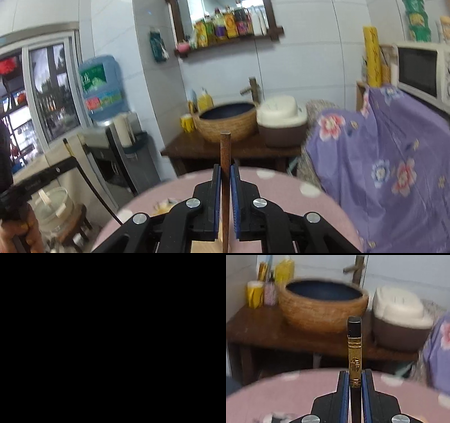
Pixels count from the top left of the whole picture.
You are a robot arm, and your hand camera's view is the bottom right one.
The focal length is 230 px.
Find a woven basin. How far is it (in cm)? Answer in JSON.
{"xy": [322, 306], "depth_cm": 80.1}
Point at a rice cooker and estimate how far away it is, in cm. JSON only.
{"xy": [401, 316], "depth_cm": 78.3}
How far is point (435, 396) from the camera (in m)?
0.630
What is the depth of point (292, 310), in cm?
83.6
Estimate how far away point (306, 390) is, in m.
0.582
